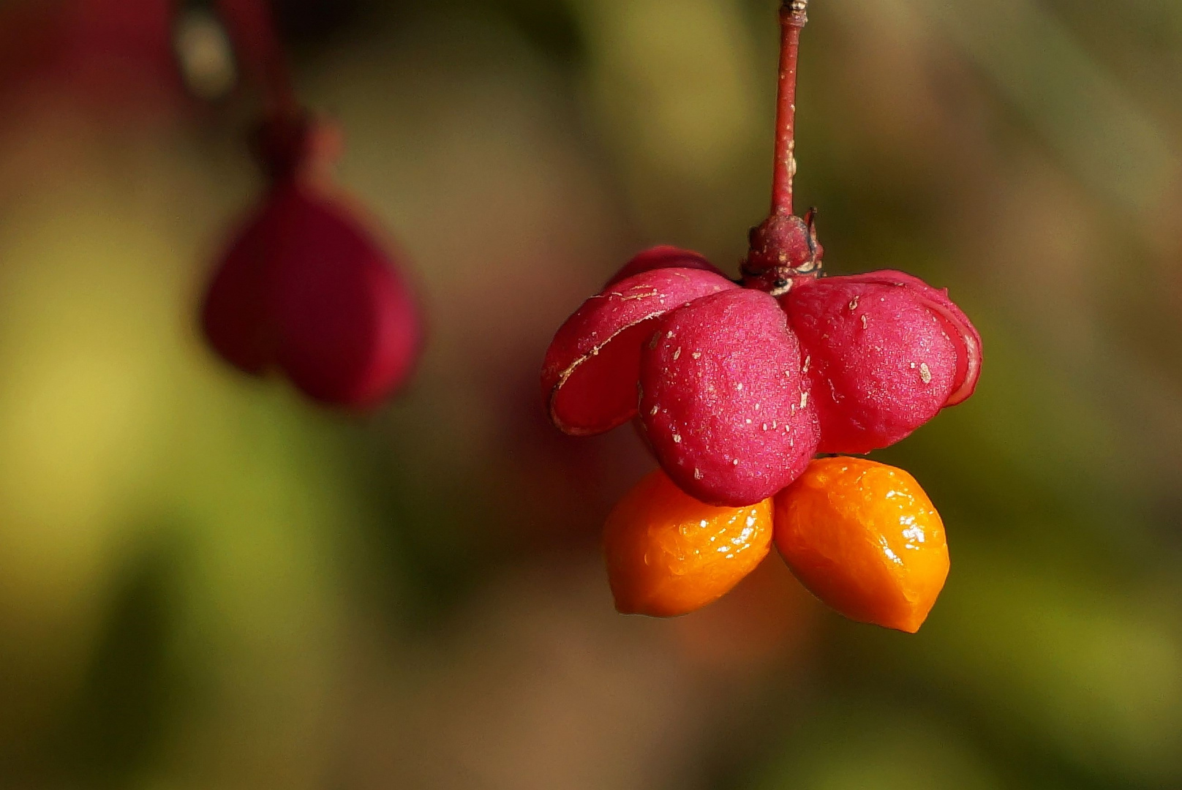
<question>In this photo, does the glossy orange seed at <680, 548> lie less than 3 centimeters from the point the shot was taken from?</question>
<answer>no</answer>
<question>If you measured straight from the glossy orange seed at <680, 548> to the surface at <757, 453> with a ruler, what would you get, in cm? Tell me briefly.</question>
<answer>Straight line: 0.5 centimeters.</answer>
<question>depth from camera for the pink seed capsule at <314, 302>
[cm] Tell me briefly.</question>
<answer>Estimated at 6.4 centimeters.</answer>
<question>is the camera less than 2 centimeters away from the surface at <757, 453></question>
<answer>no</answer>
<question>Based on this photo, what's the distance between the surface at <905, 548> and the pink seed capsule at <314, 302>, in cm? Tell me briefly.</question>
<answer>Approximately 3.3 centimeters.</answer>
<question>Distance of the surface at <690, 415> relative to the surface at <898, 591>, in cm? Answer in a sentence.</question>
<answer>It comes to 0.9 centimeters.</answer>
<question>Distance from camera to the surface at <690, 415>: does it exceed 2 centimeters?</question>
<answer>yes</answer>
